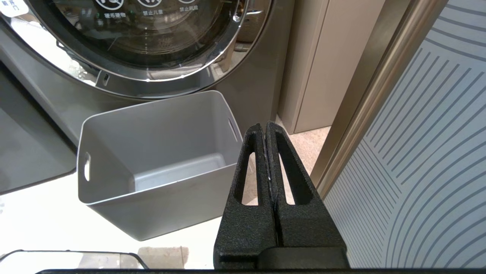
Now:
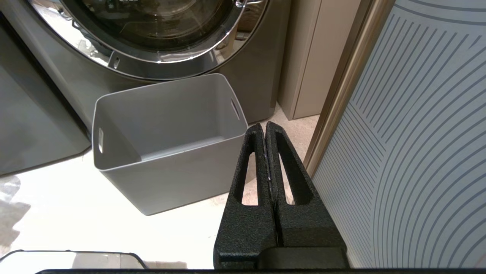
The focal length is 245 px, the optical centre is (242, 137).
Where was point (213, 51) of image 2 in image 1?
[210, 66]
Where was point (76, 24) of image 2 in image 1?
[60, 44]
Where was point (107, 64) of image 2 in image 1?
[94, 84]
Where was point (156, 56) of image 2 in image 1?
[147, 74]
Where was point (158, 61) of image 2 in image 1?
[149, 80]
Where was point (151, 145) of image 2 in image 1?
[145, 164]
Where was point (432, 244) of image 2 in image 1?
out of view
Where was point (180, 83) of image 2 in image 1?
[174, 101]
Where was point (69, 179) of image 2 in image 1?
[58, 200]
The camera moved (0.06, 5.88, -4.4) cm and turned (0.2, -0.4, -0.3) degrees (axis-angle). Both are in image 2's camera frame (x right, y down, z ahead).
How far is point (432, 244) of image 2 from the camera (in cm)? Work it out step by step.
Same point in image 1: out of view, so can't triangulate
Depth ≈ 34.0 cm
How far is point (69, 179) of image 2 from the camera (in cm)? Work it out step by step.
Same point in image 1: (58, 200)
Lens distortion: small
Without the rotation = (58, 200) rotated by (-0.2, 0.4, 0.3) degrees = (60, 200)
Disparity in y = 200 - 179 = 21 px
Pixels from centre = 200 - 137 = 63 px
Depth = (focal length · move down - pixels from centre · move ahead) / disparity = (245 · 5.88 - 63 · (-4.4)) / 21 = (1440.6 - (-277.2)) / 21 = 1717.8 / 21 = 81.8 cm
